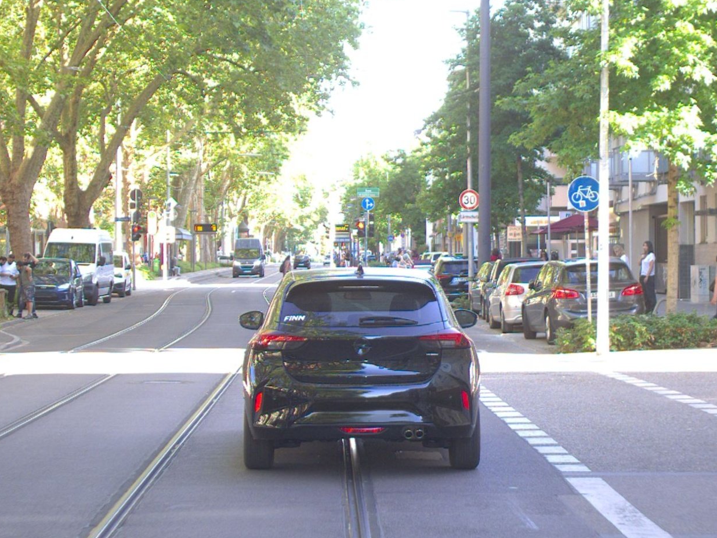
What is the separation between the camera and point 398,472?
1414 centimetres

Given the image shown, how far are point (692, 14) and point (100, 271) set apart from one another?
37.1m

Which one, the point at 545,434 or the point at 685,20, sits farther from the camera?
the point at 685,20

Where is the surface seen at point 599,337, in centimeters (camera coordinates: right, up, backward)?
(416, -117, -3430)

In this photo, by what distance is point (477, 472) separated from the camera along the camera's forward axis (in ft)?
45.1

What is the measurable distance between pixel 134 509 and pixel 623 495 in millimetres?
3263

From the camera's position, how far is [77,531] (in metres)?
11.2

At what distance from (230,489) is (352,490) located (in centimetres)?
82

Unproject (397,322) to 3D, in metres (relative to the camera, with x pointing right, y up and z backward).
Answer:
(0.26, -0.36, -13.43)

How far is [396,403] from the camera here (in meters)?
13.3

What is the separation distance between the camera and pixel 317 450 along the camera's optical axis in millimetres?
13910

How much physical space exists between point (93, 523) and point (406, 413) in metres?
2.62

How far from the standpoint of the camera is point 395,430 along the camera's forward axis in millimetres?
13222

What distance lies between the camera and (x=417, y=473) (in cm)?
1402

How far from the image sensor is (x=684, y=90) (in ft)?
108

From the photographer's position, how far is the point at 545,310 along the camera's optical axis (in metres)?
38.9

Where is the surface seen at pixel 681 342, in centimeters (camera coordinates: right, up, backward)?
(543, -123, -3336)

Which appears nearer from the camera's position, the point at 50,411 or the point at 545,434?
the point at 545,434

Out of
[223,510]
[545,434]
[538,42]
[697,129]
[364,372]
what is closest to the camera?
[223,510]

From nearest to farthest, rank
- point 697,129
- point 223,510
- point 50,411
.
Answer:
point 223,510
point 50,411
point 697,129

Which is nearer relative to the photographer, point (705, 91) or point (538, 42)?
point (705, 91)

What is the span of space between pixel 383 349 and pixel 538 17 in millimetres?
43633

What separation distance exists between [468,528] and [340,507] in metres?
1.19
